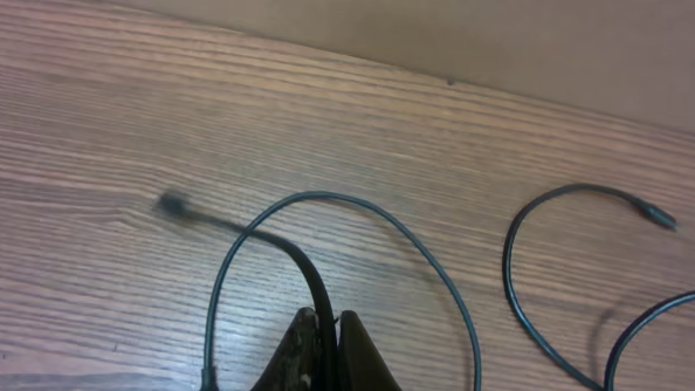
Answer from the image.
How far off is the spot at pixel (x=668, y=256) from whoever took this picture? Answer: 29 cm
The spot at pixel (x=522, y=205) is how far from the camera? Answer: 28 cm
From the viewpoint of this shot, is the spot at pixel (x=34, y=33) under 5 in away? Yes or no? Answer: No
